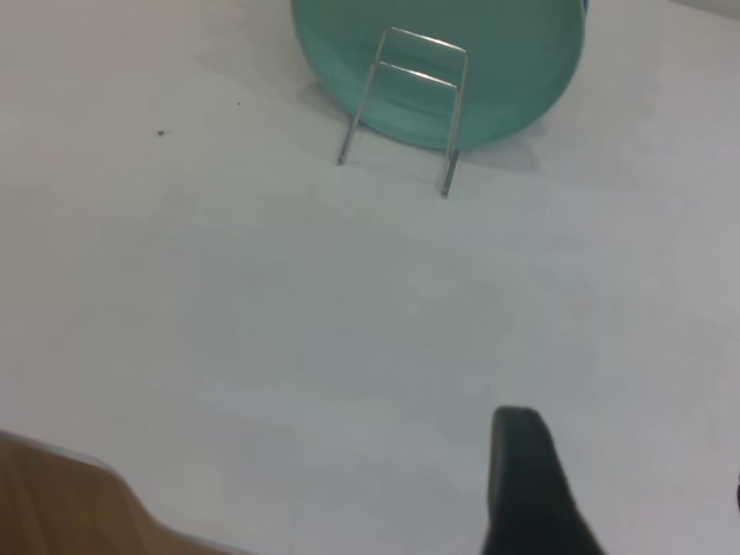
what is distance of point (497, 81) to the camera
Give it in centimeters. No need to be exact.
Point (497, 81) has a depth from the camera of 52 cm.
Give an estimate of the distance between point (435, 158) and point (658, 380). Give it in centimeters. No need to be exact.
The direct distance between point (435, 158) and point (658, 380) works out to 23 cm.
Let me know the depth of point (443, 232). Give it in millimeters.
Along the camera's viewing axis, point (443, 232) is 518 mm out.
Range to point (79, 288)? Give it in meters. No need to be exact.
The z-distance from the camera to point (79, 288) is 0.46 m.
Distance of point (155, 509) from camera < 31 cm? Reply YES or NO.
NO
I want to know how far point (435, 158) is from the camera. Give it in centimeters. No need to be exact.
The camera sees point (435, 158) at a depth of 55 cm.
